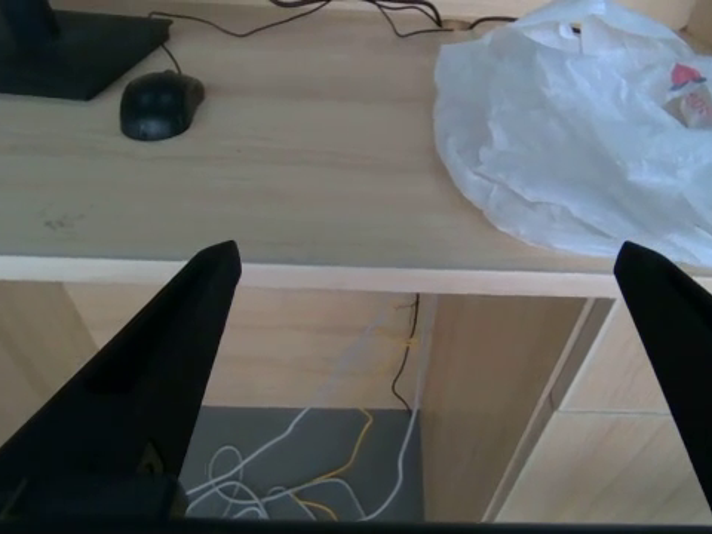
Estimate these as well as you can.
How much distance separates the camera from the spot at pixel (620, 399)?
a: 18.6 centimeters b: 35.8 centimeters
b
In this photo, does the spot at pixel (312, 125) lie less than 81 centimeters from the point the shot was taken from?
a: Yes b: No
a
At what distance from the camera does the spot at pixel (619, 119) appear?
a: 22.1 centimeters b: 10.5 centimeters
a
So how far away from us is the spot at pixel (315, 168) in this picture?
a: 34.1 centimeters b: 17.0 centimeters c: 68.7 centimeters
a
